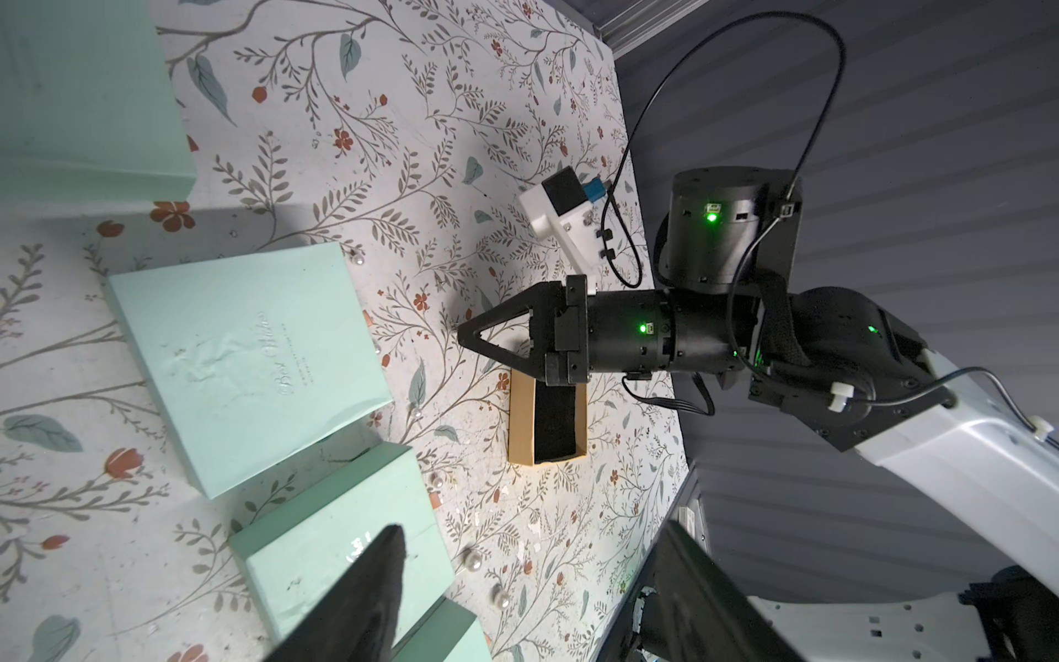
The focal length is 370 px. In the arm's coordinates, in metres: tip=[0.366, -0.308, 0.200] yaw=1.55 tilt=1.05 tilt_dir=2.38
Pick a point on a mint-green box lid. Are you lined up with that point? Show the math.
Mint-green box lid: at (246, 368)
Where the gripper would land if it went straight down: (283, 476)
Gap right in the picture ≈ -0.033 m
Gap up in the picture ≈ 0.050 m
Picture right, in the arm's axes = (cos(yaw), sin(yaw)) = (cos(1.55), sin(1.55)) = (0.021, 1.000)
Picture up, in the arm's axes = (-sin(yaw), cos(yaw)) = (-1.000, 0.021)
Move = gap right × picture right + gap up × picture up = -0.033 × (0.021, 1.000) + 0.050 × (-1.000, 0.021) = (-0.051, -0.032) m
New position = tip + move = (0.366, -0.308) + (-0.051, -0.032) = (0.315, -0.340) m
Distance to move = √((-0.051)² + (-0.032)²) = 0.060 m
Lined up (within 0.02 m)? 0.060 ≥ 0.02, so no
